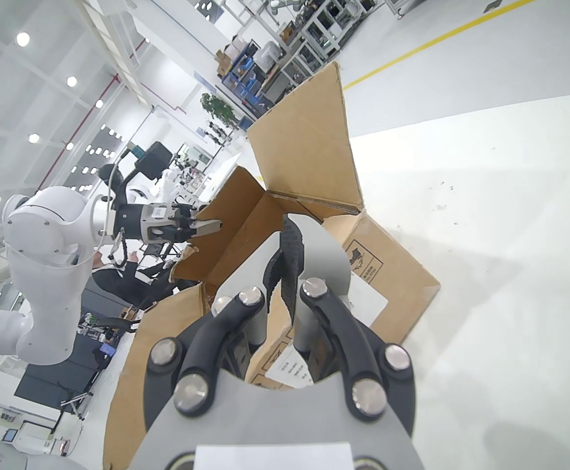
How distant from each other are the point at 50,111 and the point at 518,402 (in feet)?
26.603

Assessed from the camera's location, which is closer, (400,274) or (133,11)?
(400,274)

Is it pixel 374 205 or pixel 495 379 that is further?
pixel 374 205

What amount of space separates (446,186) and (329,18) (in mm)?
5404

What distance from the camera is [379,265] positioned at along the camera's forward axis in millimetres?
236

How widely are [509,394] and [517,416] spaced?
0.017m

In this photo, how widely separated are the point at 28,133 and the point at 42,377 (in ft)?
16.683

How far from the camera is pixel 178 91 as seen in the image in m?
6.518

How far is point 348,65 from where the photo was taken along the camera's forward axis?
3357 mm

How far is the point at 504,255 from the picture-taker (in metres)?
0.240

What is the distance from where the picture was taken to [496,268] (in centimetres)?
24.1

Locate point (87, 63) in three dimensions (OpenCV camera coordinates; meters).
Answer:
(-4.946, -4.291, 5.422)

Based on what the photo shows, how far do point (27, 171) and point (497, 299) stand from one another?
8.178 metres

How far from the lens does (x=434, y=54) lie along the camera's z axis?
1706mm

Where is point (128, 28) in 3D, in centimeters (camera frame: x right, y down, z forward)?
(-377.4, -498.9, 523.9)

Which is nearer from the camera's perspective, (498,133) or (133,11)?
(498,133)

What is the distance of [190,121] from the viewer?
266.07 inches

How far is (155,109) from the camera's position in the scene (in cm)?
669.2

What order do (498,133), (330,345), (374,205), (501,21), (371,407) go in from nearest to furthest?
(371,407)
(330,345)
(498,133)
(374,205)
(501,21)

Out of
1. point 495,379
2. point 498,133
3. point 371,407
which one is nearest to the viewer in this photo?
point 371,407

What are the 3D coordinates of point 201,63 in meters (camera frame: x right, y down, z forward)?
(-1.887, -3.831, 5.072)

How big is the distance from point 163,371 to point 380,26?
4.592 meters

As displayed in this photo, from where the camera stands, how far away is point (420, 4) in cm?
244.8
